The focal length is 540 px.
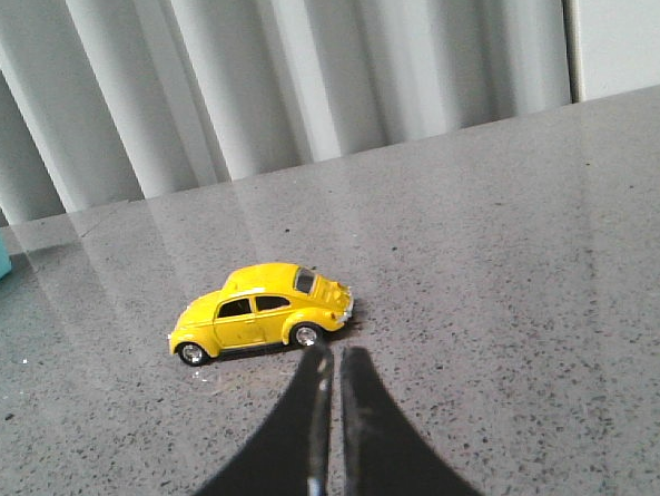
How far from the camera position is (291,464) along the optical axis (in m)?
0.07

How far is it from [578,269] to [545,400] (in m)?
0.10

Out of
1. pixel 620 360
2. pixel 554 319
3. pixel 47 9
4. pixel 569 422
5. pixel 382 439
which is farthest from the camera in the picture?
pixel 47 9

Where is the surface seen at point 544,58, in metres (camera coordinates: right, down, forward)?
(0.230, -0.203, 0.582)

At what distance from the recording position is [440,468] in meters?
0.07

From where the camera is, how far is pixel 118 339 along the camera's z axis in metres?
0.37

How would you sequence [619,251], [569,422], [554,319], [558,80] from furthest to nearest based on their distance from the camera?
[558,80]
[619,251]
[554,319]
[569,422]

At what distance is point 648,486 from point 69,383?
0.30 m

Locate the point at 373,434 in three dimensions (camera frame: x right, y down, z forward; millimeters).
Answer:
(6, 27, 79)

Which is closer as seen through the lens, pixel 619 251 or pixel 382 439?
pixel 382 439

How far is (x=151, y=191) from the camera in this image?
2.324 ft

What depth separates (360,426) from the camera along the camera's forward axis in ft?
0.27

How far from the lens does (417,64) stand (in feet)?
2.01

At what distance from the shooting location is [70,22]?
0.66 metres

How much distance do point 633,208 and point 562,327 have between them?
0.13m

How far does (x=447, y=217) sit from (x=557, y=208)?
0.248 feet

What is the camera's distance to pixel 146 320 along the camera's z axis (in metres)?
0.39

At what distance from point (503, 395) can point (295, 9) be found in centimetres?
49.2

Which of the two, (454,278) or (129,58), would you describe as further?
(129,58)

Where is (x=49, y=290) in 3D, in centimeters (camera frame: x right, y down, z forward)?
(-24.8, 3.7, 49.0)

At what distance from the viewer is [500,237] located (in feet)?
1.18

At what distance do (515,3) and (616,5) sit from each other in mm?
96
